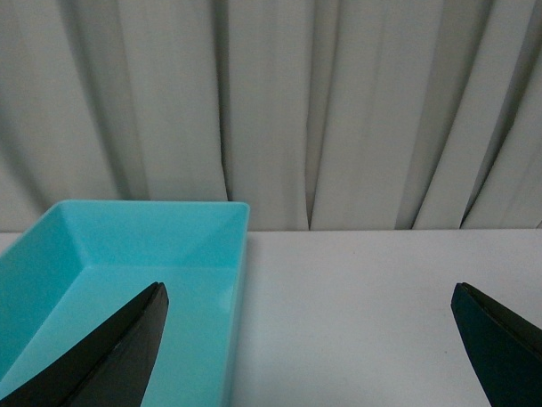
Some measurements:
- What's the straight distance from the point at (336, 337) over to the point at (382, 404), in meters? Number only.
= 0.082
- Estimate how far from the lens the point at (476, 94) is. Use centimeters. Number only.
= 43.7
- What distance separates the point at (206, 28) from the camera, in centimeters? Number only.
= 39.9
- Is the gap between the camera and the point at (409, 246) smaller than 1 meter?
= yep
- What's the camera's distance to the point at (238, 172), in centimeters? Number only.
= 50.3
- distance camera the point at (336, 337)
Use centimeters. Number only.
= 39.5
